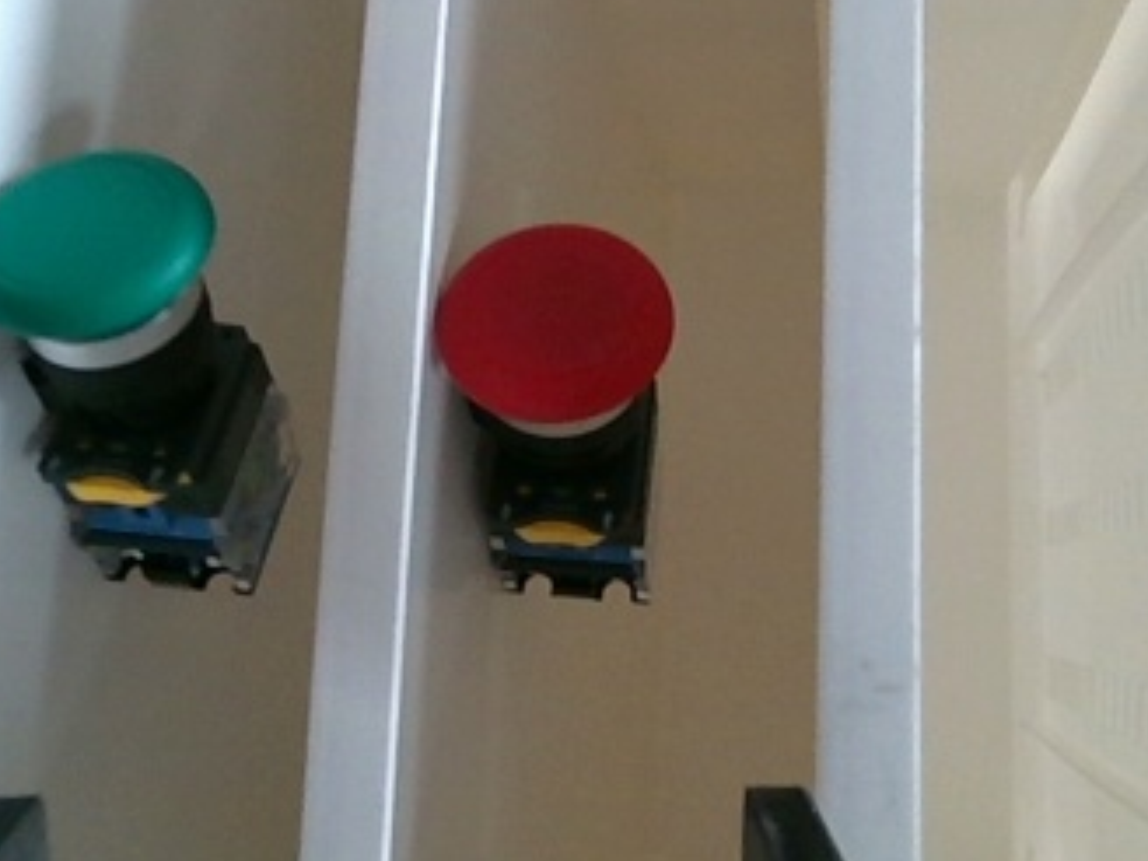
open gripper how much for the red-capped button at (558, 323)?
0.037 m

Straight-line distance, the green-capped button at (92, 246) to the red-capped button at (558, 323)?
0.072 m

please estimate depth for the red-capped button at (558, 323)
0.215 m

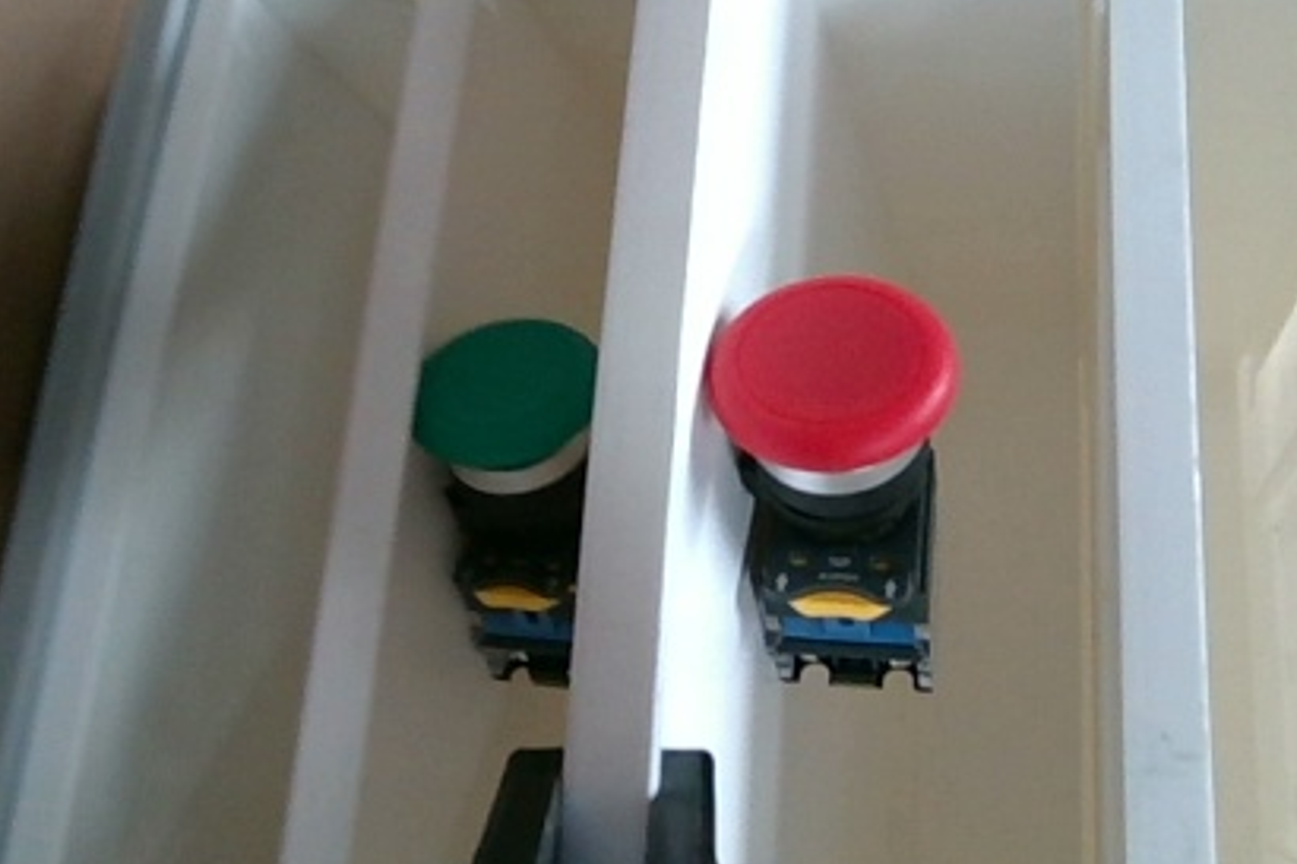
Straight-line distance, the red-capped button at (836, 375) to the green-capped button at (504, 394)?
0.078 m

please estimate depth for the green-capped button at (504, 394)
0.229 m

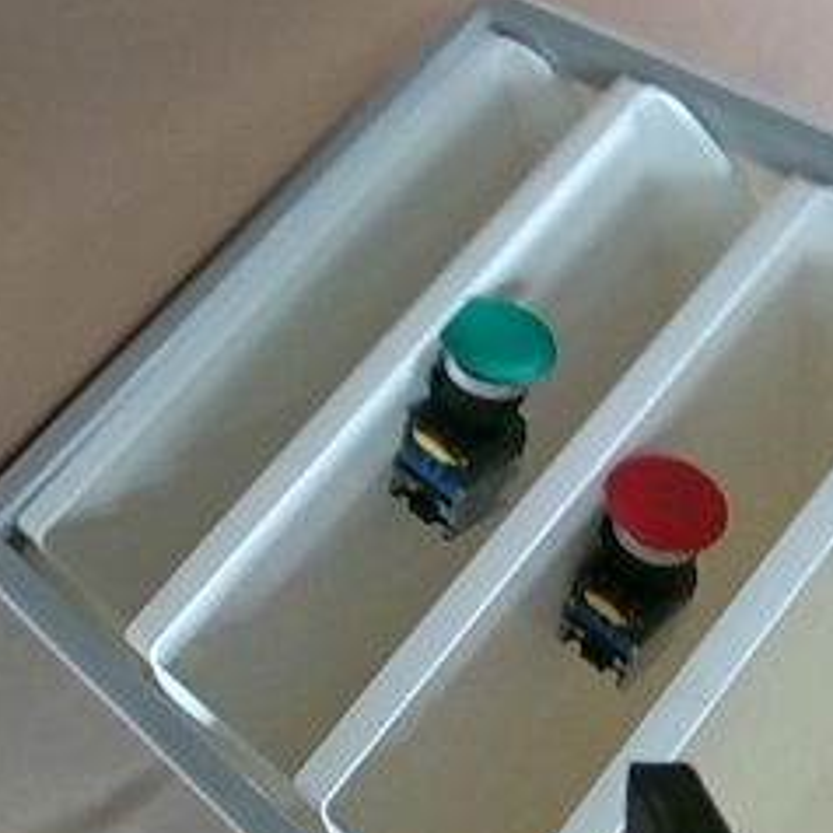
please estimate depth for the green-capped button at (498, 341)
0.438 m

